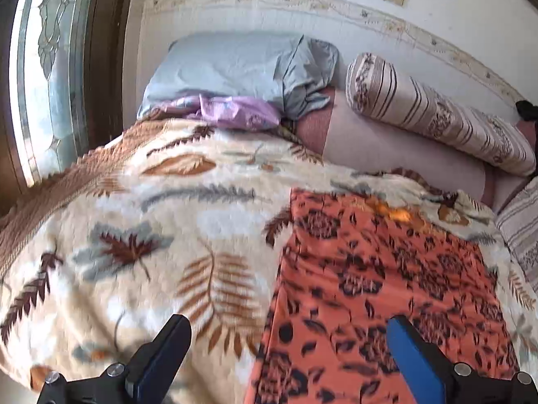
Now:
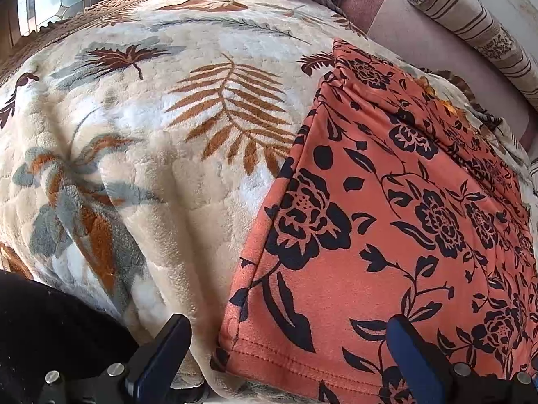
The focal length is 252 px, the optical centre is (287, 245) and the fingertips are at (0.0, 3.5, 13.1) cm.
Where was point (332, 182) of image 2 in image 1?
[293, 352]
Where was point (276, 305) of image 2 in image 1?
out of view
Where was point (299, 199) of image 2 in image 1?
[272, 370]
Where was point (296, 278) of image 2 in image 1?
out of view
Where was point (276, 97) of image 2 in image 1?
[248, 285]
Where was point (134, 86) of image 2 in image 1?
[146, 288]
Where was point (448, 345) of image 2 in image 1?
out of view
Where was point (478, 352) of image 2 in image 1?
out of view
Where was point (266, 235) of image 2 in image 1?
[255, 396]
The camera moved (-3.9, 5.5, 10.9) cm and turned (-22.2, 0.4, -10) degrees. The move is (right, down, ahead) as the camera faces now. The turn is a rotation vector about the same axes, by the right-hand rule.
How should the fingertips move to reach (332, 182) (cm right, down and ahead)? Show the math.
Same point in image 1: (293, 352)
Lens distortion: too large to triangulate
Depth by eye: about 17.2 cm
Right of the camera: about 3.2 cm
Down from the camera: about -4.5 cm
Offset = (right, down, depth) - fingertips = (3.2, -4.5, 17.2) - (0.0, 3.5, 13.1) = (3.2, -8.0, 4.1) cm
Between the fingers? no
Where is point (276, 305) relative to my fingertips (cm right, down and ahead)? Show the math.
Same point in image 1: out of view, so can't triangulate
Depth by eye: about 13.2 cm
Right of the camera = (x - centre x) * depth / focal length = (276 - 287) * 13.2 / 252 = -0.6 cm
Down from the camera = (y - centre y) * depth / focal length = (305 - 245) * 13.2 / 252 = 3.1 cm
Offset = (right, down, depth) - fingertips = (-0.6, 3.1, 13.2) - (0.0, 3.5, 13.1) = (-0.6, -0.4, 0.1) cm
Between the fingers? yes
